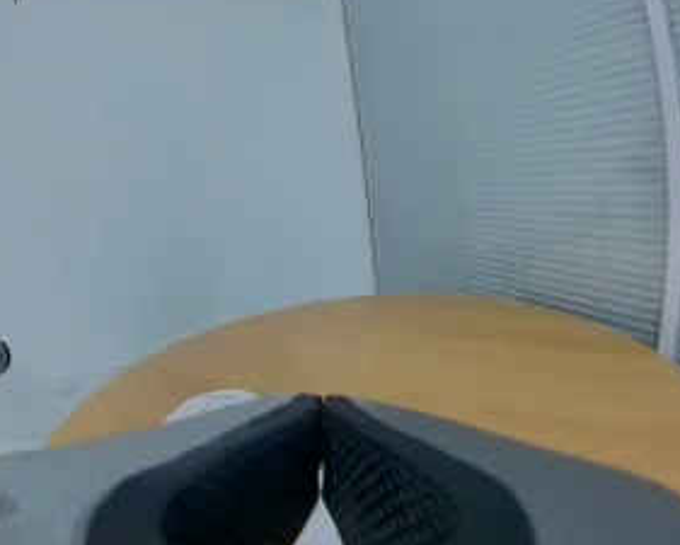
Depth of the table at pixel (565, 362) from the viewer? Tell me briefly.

Estimated at 21.6 inches.

